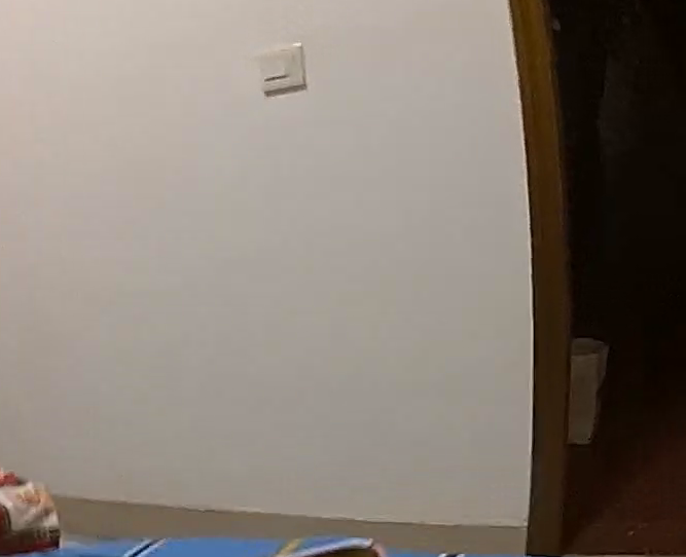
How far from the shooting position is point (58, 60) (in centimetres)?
130.3

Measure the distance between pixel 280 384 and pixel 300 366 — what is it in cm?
6.3

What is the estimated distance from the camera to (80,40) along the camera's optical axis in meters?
1.286

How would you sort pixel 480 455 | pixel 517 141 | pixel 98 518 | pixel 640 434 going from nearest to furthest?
1. pixel 517 141
2. pixel 480 455
3. pixel 98 518
4. pixel 640 434

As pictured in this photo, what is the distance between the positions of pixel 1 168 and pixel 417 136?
983mm

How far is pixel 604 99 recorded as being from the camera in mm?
2490

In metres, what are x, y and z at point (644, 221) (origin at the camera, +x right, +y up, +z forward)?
(1.292, 0.299, 2.518)

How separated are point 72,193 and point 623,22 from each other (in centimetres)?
231.3

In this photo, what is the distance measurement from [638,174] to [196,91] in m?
1.992

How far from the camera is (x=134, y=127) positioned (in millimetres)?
1285

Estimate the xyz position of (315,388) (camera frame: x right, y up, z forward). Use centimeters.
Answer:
(-5.7, -22.6, 128.0)

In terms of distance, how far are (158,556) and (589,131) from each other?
8.646 feet

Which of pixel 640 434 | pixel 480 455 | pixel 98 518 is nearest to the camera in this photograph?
pixel 480 455

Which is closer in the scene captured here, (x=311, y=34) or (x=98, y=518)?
(x=311, y=34)

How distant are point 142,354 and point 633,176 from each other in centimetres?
213.2

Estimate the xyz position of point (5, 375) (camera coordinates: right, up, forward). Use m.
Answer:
(-0.879, -0.218, 1.467)

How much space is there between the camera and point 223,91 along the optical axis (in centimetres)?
123.3

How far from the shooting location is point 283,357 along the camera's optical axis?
128.5cm

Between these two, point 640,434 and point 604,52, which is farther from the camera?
point 604,52

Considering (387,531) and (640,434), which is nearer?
(387,531)

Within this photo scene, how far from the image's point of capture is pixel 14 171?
1.368 m

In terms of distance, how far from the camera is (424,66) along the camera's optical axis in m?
1.137

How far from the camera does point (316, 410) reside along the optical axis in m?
1.288
